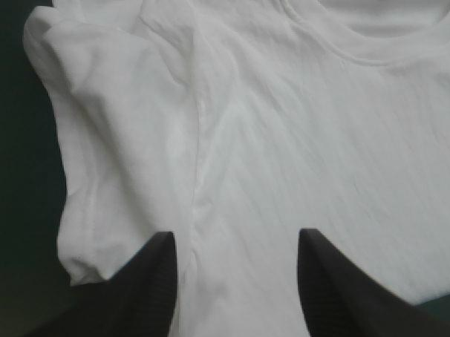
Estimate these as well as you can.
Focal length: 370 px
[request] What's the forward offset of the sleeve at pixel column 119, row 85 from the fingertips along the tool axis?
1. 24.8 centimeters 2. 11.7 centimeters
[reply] 2
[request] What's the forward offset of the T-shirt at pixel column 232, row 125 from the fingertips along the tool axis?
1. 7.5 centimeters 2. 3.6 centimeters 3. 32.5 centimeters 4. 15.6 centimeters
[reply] 4
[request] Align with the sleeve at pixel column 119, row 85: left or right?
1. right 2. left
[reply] 2
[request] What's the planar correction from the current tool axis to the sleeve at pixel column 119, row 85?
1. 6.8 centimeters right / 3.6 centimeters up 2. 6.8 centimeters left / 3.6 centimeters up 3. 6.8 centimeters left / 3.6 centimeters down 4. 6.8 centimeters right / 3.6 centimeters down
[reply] 2
